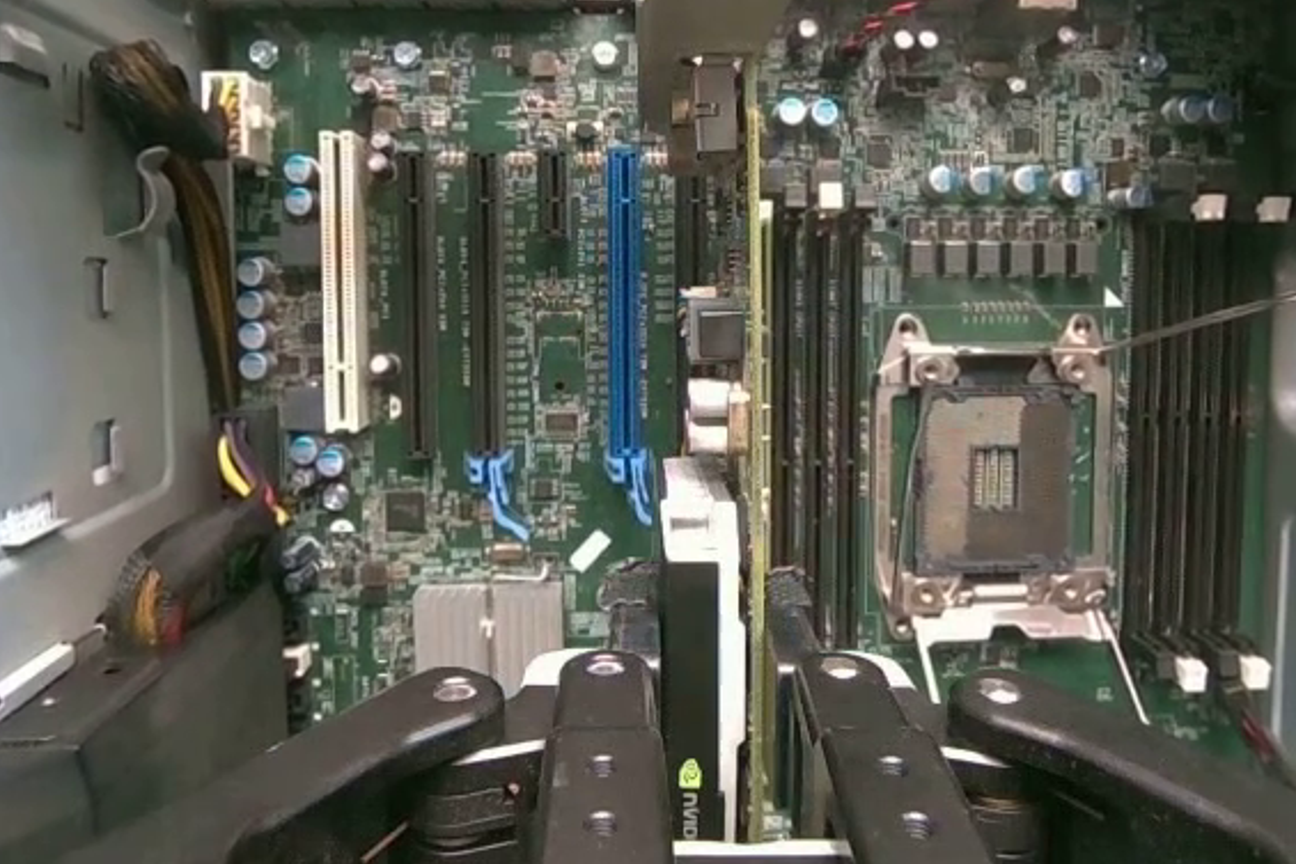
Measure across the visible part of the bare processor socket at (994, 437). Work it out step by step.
Real size ≈ 8.1 cm
Edges: (994, 347), (994, 606)
Size in the image = 606 - 347 = 259 px
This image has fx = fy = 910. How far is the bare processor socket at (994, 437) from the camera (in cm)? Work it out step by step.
Distance = focal length · real size / size in the image = 910 · 8.1 / 259 = 28.5 cm
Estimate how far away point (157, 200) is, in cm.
21.8
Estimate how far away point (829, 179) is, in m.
0.270
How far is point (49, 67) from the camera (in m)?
0.190
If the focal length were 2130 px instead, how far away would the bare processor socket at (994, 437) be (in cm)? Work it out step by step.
Distance = focal length · real size / size in the image = 2130 · 8.1 / 259 = 66.6 cm
